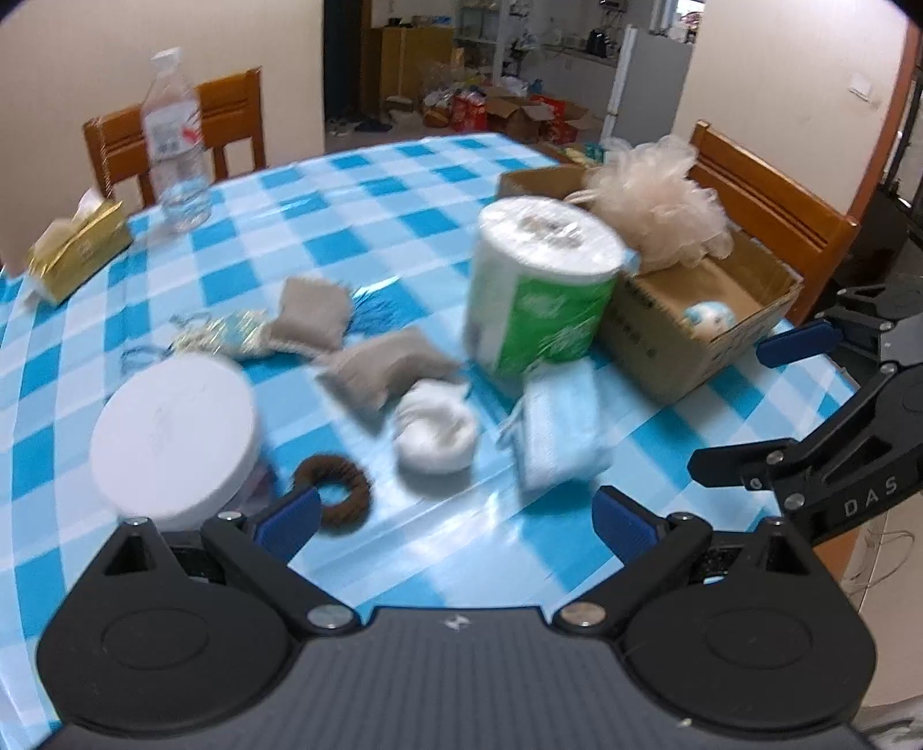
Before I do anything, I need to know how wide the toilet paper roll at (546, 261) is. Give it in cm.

8.9cm.

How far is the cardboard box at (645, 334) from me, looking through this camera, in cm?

28.7cm.

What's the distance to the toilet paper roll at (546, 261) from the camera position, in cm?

23.7cm.

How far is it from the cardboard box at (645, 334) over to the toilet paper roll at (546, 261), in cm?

10.4cm.

